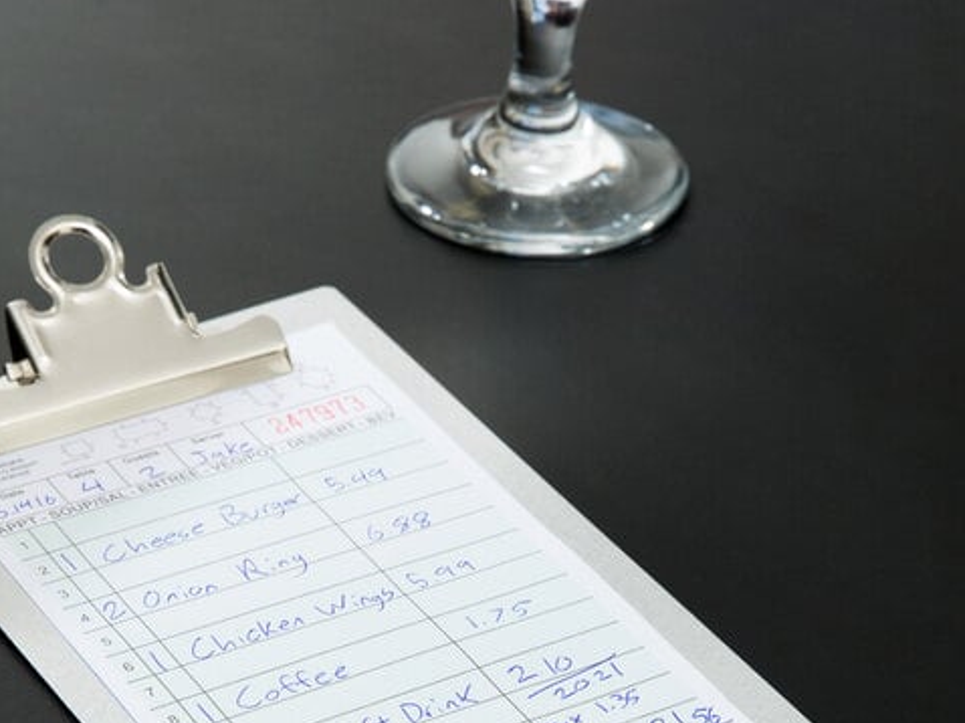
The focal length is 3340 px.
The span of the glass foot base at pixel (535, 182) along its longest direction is 66 mm.
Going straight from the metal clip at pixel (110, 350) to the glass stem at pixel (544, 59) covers 130 mm.
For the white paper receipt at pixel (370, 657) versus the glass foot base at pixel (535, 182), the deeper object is the glass foot base.
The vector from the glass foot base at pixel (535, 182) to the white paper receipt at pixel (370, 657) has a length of 170 mm.
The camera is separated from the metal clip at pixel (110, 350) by 658 mm.
